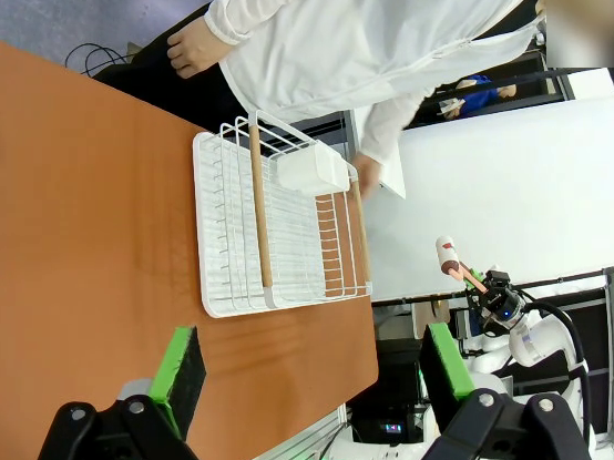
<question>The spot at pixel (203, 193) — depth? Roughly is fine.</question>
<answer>Roughly 26 inches from the viewpoint.</answer>
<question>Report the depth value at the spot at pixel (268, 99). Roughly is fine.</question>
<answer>I'd say 30 inches.</answer>
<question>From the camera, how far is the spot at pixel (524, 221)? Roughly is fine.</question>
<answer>Estimated at 74 inches.</answer>
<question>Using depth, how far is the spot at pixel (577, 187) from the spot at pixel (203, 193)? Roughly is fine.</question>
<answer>Roughly 77 inches in a straight line.</answer>
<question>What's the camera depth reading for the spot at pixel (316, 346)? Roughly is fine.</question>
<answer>Roughly 36 inches.</answer>
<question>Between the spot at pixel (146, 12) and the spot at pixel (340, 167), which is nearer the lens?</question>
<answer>It looks like the spot at pixel (340, 167) is nearer.</answer>
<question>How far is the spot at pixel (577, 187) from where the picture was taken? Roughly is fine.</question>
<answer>The camera is 69 inches from the spot at pixel (577, 187).</answer>
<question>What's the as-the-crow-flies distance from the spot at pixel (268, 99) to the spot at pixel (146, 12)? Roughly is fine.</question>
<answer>My estimate is 53 inches.</answer>
